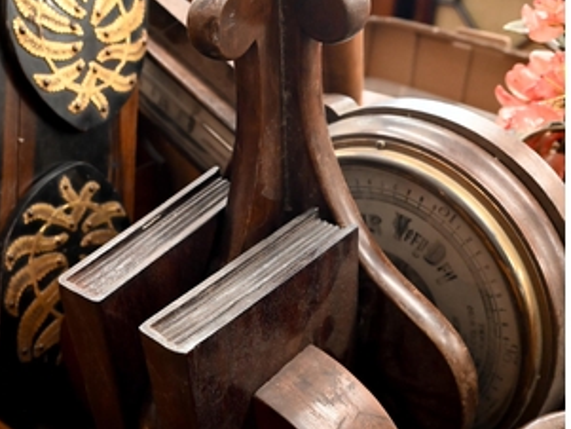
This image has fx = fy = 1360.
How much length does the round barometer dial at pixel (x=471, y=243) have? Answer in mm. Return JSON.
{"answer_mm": 183}
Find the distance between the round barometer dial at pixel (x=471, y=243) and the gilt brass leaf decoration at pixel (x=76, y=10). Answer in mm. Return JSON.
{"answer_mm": 245}
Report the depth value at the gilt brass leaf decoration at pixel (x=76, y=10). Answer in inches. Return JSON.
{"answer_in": 28.6}
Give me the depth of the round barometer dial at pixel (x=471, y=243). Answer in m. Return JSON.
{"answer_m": 0.720}
